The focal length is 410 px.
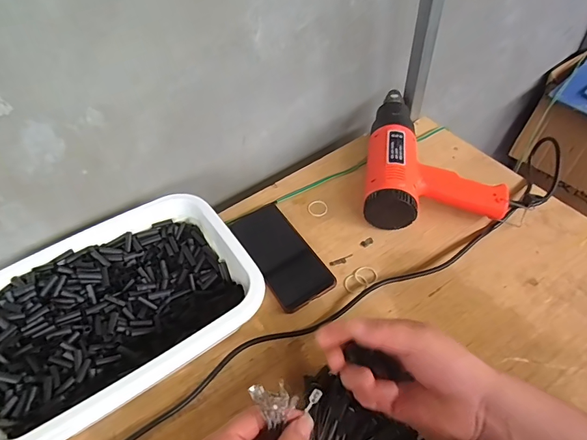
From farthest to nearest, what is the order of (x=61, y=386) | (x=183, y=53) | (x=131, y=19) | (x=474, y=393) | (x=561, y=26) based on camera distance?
(x=561, y=26) → (x=183, y=53) → (x=131, y=19) → (x=61, y=386) → (x=474, y=393)

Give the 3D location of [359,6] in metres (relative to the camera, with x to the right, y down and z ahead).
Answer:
(0.102, -0.330, 0.627)

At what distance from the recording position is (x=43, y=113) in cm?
45.0

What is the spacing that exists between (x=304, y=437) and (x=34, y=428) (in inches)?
9.50

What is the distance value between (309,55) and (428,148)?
0.824ft

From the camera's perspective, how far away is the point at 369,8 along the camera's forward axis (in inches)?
25.16

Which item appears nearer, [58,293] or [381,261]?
[58,293]

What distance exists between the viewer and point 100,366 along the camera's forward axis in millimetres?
412

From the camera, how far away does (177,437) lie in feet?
1.38

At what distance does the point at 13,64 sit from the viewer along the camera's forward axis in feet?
1.34

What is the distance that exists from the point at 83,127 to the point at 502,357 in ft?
1.82

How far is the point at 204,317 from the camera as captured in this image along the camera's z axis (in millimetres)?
462

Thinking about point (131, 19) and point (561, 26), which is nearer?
point (131, 19)

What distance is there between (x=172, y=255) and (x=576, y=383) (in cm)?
47.6

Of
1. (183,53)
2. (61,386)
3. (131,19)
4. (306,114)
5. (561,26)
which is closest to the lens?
(61,386)

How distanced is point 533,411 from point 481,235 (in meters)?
0.27

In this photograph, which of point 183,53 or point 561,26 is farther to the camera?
point 561,26

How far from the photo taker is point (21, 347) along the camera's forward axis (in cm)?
41.6

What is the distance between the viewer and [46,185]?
0.50 meters

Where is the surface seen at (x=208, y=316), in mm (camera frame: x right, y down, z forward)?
(-97, 110, 462)

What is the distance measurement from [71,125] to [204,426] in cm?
37.2

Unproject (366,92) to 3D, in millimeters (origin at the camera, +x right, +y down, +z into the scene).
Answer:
(131, -231, 735)

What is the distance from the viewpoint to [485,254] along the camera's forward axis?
0.54 m
